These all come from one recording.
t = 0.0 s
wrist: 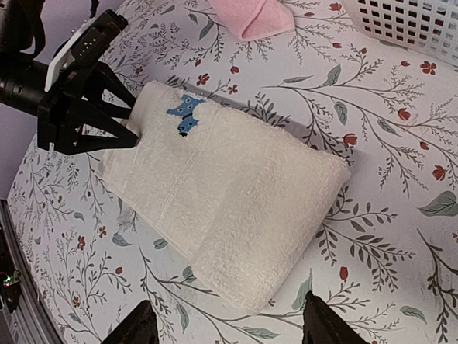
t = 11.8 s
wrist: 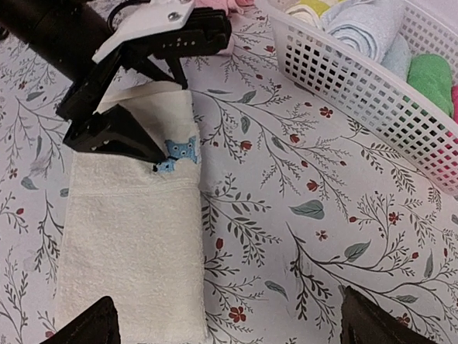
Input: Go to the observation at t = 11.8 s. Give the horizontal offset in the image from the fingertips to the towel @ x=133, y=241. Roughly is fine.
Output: Left by 8 cm
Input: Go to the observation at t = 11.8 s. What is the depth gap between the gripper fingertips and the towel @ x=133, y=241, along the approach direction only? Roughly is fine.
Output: 10 cm
